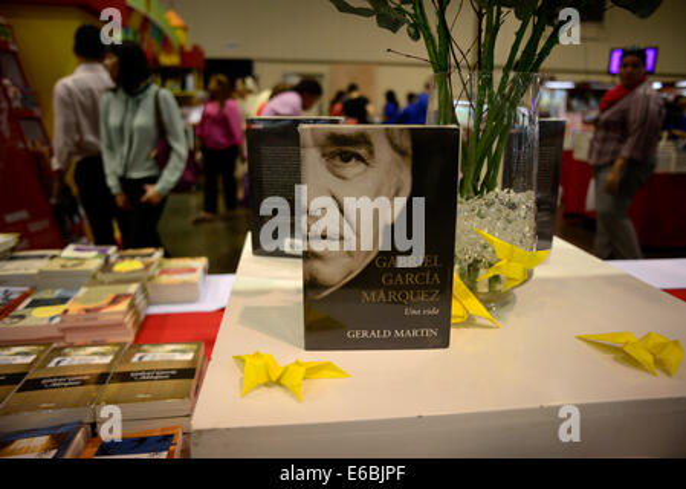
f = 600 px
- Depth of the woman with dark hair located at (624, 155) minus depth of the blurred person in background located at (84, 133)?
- 58 centimeters
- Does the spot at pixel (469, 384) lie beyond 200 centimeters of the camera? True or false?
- False
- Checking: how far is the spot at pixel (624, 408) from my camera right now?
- 106 centimeters
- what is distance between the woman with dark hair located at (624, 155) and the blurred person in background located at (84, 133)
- 356 centimeters
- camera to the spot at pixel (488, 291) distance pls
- 136 centimeters
